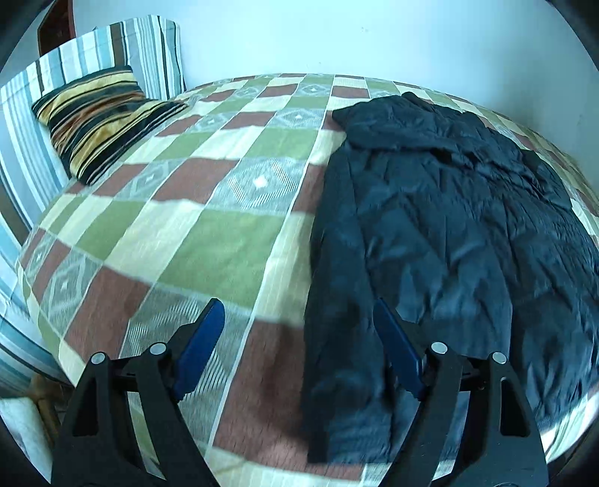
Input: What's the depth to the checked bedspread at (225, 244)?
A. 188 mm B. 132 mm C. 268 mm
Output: A
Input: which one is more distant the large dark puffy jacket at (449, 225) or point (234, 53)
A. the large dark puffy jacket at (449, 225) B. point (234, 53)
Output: B
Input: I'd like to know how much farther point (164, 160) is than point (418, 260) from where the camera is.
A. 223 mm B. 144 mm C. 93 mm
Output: B
